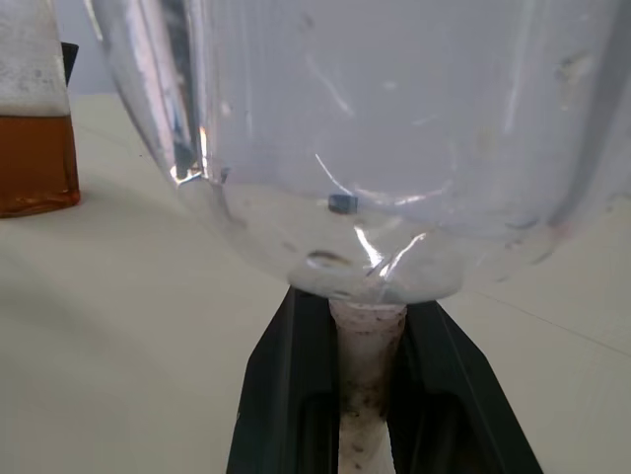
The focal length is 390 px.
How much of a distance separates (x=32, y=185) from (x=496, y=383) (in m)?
0.281

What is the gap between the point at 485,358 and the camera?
0.066m

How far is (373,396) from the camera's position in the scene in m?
0.066

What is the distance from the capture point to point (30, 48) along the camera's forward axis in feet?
0.728

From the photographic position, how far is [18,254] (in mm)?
213

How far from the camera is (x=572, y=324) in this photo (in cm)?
22.9

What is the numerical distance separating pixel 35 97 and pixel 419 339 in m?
0.269

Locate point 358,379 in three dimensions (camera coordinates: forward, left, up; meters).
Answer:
(0.065, -0.008, -0.023)

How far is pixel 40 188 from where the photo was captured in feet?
0.812

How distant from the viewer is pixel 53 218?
25.6 cm

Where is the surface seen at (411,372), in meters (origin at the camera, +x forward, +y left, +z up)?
(0.064, -0.016, -0.022)

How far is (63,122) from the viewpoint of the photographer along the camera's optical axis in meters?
0.245

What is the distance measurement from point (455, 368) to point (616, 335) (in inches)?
9.01

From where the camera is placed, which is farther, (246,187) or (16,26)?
(16,26)

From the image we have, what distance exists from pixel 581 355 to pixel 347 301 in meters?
0.205

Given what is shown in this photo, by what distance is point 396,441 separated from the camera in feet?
0.214

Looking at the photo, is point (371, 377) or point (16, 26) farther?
point (16, 26)

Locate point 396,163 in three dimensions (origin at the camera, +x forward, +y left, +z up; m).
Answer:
(0.079, -0.017, 0.016)
